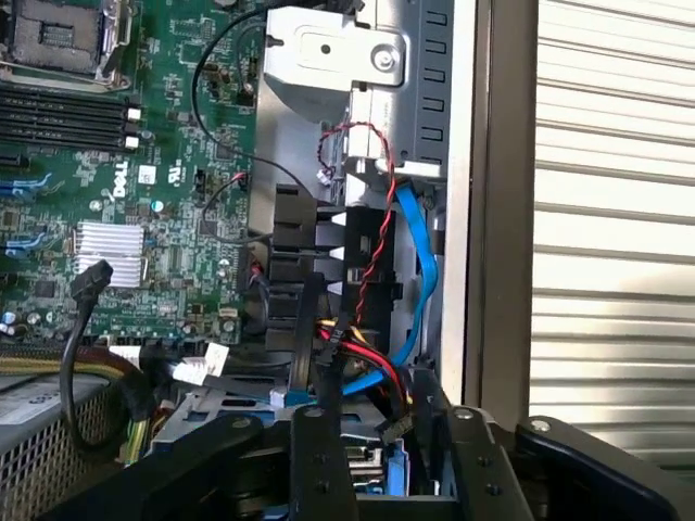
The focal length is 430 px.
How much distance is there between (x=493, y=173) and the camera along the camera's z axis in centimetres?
19.7

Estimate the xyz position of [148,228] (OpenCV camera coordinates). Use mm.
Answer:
(-147, -27, 314)

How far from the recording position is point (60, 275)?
0.302 meters

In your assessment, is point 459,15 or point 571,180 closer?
point 459,15

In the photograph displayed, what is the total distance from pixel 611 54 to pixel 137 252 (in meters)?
0.473

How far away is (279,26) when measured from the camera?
0.832 ft

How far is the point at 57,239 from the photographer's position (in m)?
0.303

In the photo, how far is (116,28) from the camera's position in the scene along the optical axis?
310 mm

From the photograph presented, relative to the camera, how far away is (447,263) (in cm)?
19.3

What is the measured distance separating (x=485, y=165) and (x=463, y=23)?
0.227ft

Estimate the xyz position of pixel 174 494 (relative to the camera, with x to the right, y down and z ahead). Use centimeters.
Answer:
(-3.3, 4.4, 8.1)

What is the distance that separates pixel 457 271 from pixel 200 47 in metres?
0.272

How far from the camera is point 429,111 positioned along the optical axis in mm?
267

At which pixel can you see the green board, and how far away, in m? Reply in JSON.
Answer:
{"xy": [163, 163], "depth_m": 0.319}

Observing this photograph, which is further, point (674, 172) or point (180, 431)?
point (674, 172)

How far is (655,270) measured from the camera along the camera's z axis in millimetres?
420

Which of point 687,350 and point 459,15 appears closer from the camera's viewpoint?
point 459,15

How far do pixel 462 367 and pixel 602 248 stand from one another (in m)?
0.300
